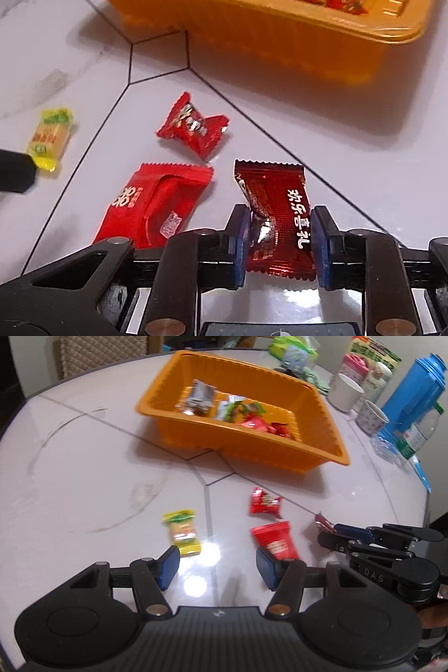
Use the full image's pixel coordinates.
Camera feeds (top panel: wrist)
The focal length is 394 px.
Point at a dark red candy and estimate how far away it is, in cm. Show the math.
Pixel: (279, 220)
Edge pixels: (268, 161), (284, 277)
Apparent size = sqrt((284 - 268)^2 + (277 - 161)^2) = 117 px
Real size ≈ 4.5 cm
Depth = focal length * real size / apparent size = 394 * 4.5 / 117 = 15.2 cm
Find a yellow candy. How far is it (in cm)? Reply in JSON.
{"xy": [51, 138], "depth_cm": 22.1}
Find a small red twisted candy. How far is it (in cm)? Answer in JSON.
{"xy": [193, 128], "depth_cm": 20.8}
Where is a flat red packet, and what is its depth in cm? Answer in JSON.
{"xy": [155, 204], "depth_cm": 17.3}
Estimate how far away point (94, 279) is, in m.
0.068
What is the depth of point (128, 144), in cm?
22.9
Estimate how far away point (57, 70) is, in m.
0.283
